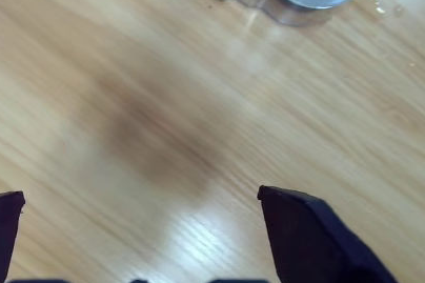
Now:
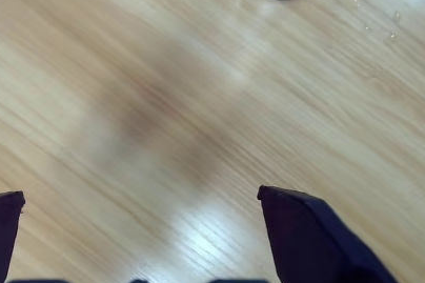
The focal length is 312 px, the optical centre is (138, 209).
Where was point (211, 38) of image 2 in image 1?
[220, 67]
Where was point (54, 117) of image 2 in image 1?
[52, 150]
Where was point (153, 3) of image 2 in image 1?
[157, 29]
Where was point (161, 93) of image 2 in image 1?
[167, 124]
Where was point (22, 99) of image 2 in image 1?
[18, 130]
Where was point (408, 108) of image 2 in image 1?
out of view
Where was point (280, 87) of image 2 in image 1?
[293, 119]
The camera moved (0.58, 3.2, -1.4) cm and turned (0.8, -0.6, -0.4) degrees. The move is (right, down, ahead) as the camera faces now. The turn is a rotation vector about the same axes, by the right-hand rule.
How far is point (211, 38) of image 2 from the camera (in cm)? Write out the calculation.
In image 1: (220, 67)
Lens distortion: small
Without the rotation = (220, 67) rotated by (-0.8, 0.6, 0.4) degrees = (224, 72)
Parallax in y = 72 - 38 = 34 px
Pixels from centre = 72 - 209 = -137 px
Depth = (focal length * move down - pixels from centre * move ahead) / parallax = (312 * 3.2 - (-137) * (-1.4)) / 34 = (998.4 - 191.8) / 34 = 806.6 / 34 = 23.7 cm
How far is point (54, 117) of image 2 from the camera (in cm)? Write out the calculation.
In image 1: (52, 150)
Lens distortion: small
Without the rotation = (52, 150) rotated by (-0.8, 0.6, 0.4) degrees = (56, 154)
Parallax in y = 154 - 117 = 37 px
Pixels from centre = 154 - 209 = -55 px
Depth = (focal length * move down - pixels from centre * move ahead) / parallax = (312 * 3.2 - (-55) * (-1.4)) / 37 = (998.4 - 77) / 37 = 921.4 / 37 = 24.9 cm
